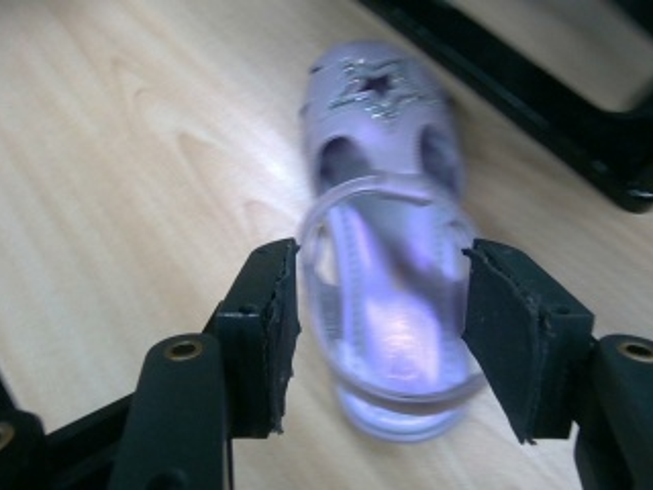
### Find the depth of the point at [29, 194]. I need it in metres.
0.231 metres from the camera.

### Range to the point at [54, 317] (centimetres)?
Approximately 20.5 centimetres.

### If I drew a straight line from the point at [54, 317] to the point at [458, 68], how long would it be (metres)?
Estimated: 0.231 metres.

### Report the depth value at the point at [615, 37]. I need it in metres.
Roughly 0.237 metres.

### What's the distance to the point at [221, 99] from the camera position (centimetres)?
The depth is 24.3 centimetres.

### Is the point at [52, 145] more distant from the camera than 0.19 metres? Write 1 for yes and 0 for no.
1

